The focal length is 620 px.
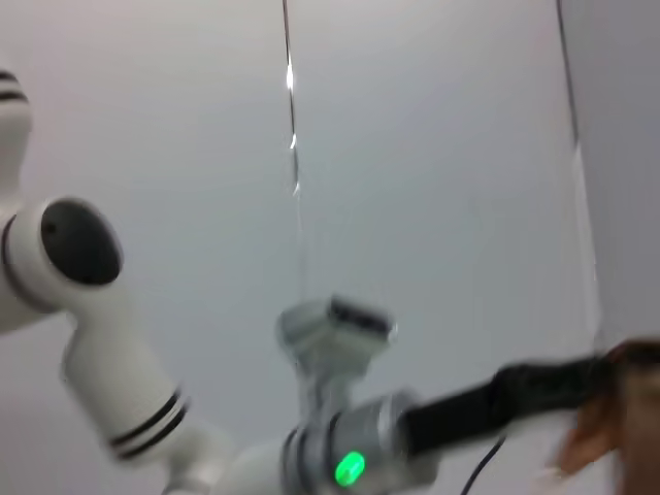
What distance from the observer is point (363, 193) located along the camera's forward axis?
34.42 inches

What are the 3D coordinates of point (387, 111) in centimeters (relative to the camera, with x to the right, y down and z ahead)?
(7.1, -19.5, 88.8)

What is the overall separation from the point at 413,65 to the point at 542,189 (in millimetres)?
263

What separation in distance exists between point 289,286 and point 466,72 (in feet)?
1.321

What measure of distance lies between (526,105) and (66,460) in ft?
2.540

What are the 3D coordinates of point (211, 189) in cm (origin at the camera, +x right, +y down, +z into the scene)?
(-16.5, -7.9, 82.5)

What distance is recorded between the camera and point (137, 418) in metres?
0.476

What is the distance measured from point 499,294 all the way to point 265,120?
414mm

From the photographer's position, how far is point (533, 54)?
934mm

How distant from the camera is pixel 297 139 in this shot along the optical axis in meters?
0.859

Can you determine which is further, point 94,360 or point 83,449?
point 83,449

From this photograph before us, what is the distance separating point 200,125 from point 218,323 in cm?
26.2

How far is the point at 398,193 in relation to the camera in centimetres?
88.4

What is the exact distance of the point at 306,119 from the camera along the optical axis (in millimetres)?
865

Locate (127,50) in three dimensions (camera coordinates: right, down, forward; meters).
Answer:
(-0.271, -0.257, 0.814)

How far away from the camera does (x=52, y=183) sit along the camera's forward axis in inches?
30.59

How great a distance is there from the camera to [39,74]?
79.0 cm

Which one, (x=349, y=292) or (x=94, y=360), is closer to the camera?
(x=94, y=360)

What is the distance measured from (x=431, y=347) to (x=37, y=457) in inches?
20.20

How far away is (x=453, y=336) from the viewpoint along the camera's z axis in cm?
88.7

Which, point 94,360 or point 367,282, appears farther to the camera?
point 367,282
